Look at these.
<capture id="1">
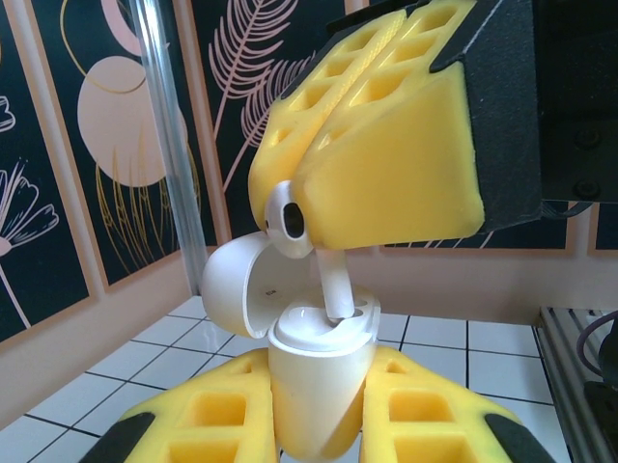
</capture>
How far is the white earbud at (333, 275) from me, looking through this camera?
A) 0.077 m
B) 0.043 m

A

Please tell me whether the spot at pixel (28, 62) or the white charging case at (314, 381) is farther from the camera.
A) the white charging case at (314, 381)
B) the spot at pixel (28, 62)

B

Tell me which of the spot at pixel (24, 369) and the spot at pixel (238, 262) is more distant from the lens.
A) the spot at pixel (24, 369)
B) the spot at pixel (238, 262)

A

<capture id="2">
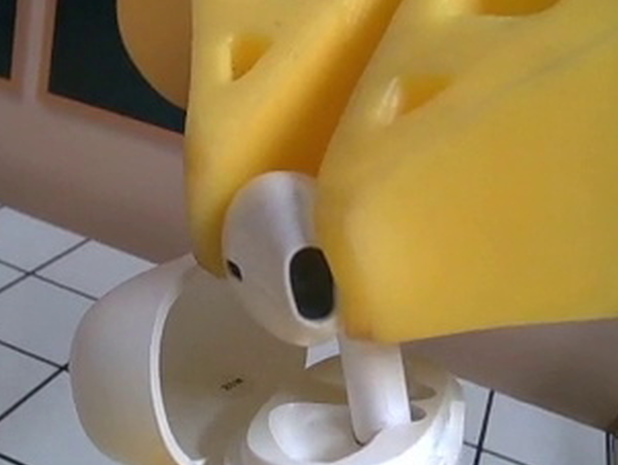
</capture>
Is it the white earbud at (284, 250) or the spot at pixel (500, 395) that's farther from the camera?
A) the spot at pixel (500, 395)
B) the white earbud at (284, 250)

A

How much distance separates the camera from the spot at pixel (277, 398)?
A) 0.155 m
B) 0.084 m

B

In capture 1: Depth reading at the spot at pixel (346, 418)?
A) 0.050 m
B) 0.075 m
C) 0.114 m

B

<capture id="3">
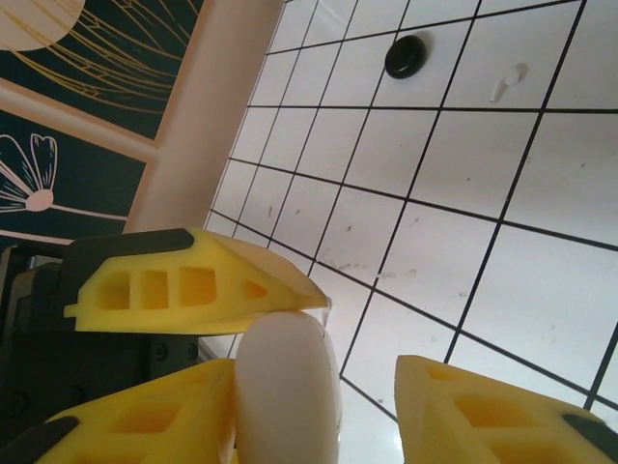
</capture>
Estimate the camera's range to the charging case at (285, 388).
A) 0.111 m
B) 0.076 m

B

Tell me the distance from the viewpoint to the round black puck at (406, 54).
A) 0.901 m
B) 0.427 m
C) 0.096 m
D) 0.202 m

B

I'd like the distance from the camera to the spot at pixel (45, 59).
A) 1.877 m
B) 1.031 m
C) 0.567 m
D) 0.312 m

C

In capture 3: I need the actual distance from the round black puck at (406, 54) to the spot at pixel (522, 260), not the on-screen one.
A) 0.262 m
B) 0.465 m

A

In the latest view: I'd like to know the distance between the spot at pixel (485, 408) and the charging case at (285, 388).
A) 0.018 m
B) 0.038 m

B

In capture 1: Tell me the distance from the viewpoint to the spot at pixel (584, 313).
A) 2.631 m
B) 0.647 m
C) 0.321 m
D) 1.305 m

B

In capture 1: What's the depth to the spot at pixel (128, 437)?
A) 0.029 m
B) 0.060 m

B

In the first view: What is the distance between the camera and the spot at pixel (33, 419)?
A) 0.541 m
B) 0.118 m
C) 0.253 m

A

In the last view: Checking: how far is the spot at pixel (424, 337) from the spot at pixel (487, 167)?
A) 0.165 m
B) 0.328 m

A

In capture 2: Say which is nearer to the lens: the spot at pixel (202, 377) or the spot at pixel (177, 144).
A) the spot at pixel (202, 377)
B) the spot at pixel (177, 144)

A

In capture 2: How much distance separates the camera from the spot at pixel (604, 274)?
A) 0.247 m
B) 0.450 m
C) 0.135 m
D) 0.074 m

D

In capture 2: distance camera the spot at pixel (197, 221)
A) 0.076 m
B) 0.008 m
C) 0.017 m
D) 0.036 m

A

